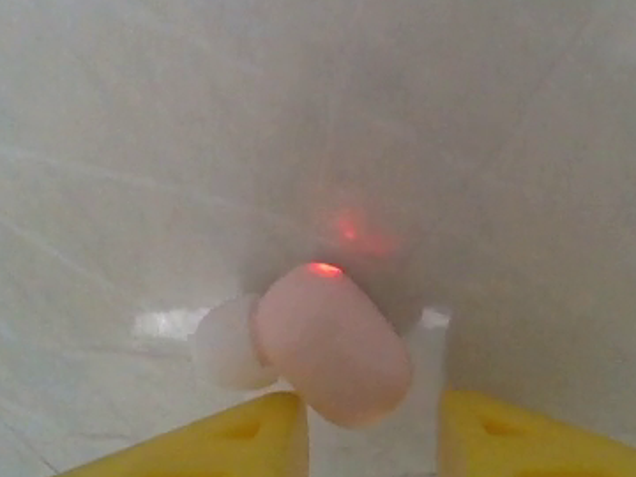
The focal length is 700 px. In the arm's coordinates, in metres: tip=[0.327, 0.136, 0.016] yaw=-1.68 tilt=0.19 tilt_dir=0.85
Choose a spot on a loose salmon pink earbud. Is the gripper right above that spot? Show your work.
Loose salmon pink earbud: pixel (333, 345)
Going straight down, the gripper lands at: (370, 428)
Offset right in the image ~ -0.004 m
Offset up in the image ~ 0.015 m
Image right, in the arm's axes = (cos(yaw), sin(yaw)) = (cos(-1.68), sin(-1.68)) = (-0.109, -0.994)
Image up, in the arm's axes = (-sin(yaw), cos(yaw)) = (0.994, -0.109)
Move = offset right * image right + offset up * image up = -0.004 * (-0.109, -0.994) + 0.015 * (0.994, -0.109) = (0.015, 0.002) m
New position = tip + move = (0.327, 0.136) + (0.015, 0.002) = (0.342, 0.138) m
Distance to move = sqrt(0.015**2 + 0.002**2) = 0.015 m
Lined up (within 0.02 m)? 0.015 < 0.02, so yes
